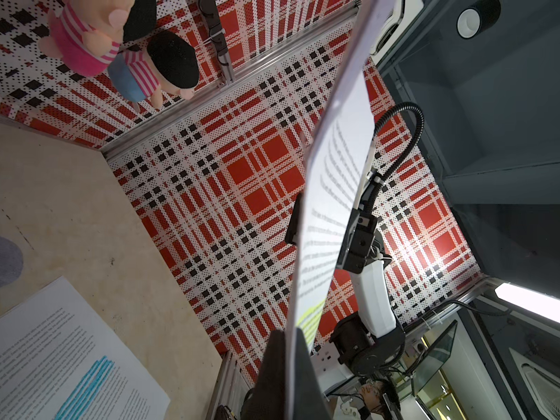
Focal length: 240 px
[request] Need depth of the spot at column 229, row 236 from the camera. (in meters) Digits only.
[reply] 0.827
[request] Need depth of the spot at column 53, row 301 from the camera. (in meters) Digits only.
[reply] 0.374
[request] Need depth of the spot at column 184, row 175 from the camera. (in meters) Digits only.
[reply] 0.817
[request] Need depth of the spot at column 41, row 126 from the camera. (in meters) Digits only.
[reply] 0.569
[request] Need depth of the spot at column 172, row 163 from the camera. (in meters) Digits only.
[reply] 0.814
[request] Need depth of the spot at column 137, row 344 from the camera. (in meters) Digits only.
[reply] 0.481
